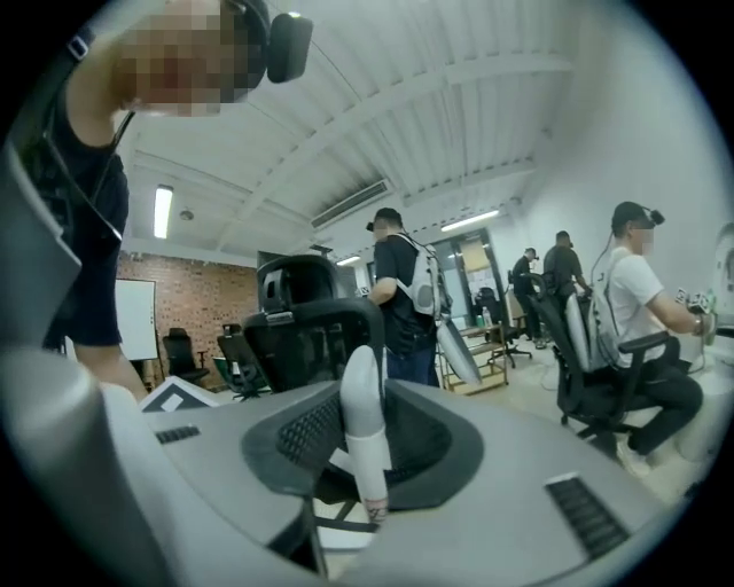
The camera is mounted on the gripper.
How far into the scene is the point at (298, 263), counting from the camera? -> Approximately 1.6ft.
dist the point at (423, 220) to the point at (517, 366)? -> Approximately 11.0ft.
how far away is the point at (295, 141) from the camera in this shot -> Approximately 4.8ft.
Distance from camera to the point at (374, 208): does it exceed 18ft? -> No.
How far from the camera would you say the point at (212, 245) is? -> Approximately 8.9ft.
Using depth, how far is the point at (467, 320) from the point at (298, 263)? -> Approximately 14.9ft.
